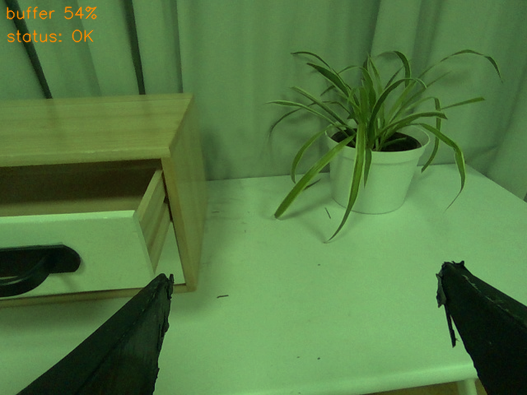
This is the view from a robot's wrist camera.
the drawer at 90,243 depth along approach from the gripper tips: 5.5 inches
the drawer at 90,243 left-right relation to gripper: Left
